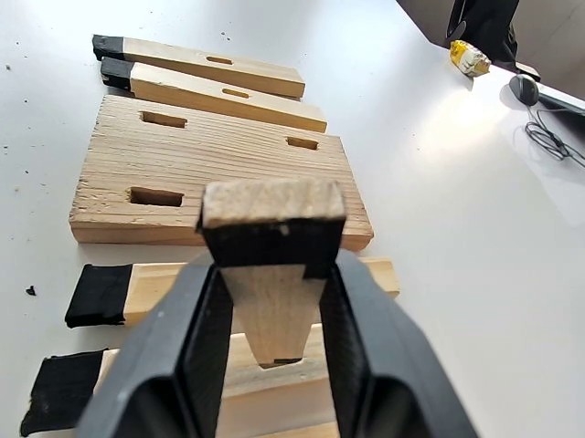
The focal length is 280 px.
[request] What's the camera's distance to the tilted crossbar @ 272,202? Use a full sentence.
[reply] Seen from the camera, the tilted crossbar @ 272,202 lies at a depth of 65 mm.
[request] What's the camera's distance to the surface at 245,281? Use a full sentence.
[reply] Seen from the camera, the surface at 245,281 lies at a depth of 80 mm.
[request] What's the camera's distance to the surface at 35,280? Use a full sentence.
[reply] Seen from the camera, the surface at 35,280 lies at a depth of 169 mm.
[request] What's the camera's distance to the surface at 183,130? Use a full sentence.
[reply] Seen from the camera, the surface at 183,130 lies at a depth of 234 mm.
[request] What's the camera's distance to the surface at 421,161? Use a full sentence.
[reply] Seen from the camera, the surface at 421,161 lies at a depth of 374 mm.
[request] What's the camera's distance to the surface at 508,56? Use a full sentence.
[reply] Seen from the camera, the surface at 508,56 lies at a depth of 883 mm.
